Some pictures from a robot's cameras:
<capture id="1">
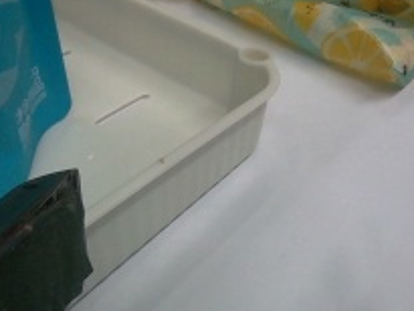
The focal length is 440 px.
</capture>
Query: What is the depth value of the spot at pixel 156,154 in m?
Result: Around 0.207 meters.
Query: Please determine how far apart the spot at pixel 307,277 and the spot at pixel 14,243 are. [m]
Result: Around 0.120 meters.
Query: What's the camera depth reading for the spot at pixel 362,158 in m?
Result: Around 0.215 meters.
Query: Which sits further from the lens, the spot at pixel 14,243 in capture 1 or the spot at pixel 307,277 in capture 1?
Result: The spot at pixel 307,277 in capture 1.
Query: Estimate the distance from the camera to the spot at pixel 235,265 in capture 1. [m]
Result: Around 0.166 meters.
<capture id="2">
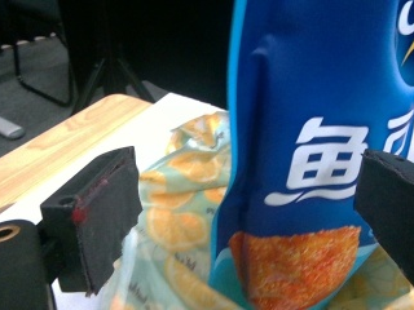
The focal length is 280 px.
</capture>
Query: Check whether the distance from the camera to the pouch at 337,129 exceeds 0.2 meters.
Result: No.
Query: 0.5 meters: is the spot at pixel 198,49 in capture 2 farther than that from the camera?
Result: Yes.
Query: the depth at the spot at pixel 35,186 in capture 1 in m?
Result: Around 0.089 meters.
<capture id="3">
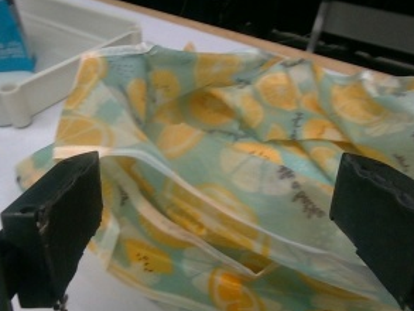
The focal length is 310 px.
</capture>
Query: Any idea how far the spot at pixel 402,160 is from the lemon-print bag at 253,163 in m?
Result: Around 0.156 meters.
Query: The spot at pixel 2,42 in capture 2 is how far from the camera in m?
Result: Around 1.878 meters.
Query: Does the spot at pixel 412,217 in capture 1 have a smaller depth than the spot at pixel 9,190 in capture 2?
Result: Yes.
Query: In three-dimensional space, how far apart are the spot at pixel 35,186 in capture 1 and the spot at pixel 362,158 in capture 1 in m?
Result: Around 0.168 meters.
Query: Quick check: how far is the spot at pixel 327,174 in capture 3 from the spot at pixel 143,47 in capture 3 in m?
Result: Around 0.168 meters.
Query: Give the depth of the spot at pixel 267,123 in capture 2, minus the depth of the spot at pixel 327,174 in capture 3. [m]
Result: -0.154 meters.
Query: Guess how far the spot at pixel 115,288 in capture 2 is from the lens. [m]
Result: Around 0.165 meters.
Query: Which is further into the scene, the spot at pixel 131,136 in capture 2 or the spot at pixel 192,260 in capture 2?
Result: The spot at pixel 131,136 in capture 2.
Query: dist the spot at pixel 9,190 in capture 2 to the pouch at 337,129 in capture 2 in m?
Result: Around 0.306 meters.
